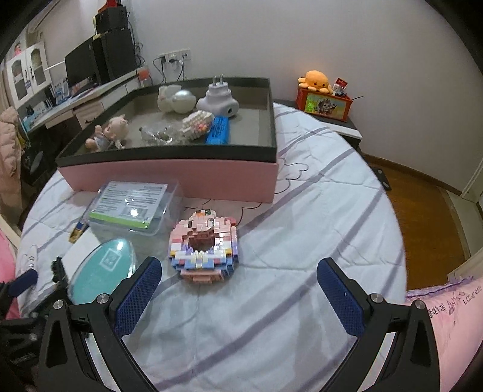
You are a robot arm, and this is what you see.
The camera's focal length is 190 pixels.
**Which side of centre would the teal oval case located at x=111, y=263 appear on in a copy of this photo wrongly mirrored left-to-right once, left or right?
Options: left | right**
right

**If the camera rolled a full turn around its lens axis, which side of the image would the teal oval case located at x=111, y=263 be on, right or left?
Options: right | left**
left

